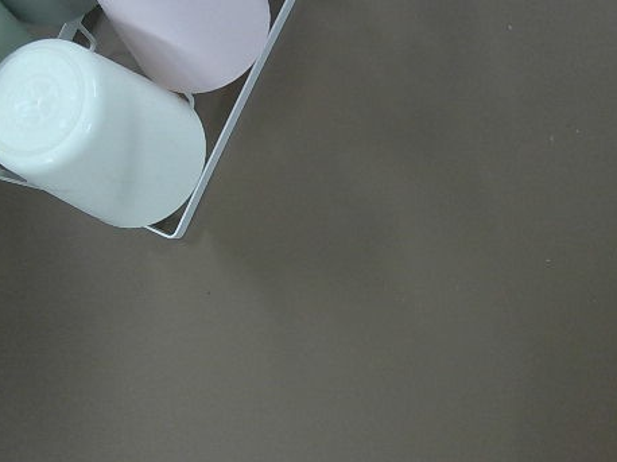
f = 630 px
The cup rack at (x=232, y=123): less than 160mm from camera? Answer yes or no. no
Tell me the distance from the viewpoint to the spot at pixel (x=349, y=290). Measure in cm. I'd estimate 38.5cm.
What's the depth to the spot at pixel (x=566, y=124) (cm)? 37.7cm from the camera.
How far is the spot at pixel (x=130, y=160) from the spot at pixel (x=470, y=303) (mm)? It's about 217mm.
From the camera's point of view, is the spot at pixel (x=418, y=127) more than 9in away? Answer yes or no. yes
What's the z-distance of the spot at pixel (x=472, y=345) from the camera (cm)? Estimated at 37.5cm.
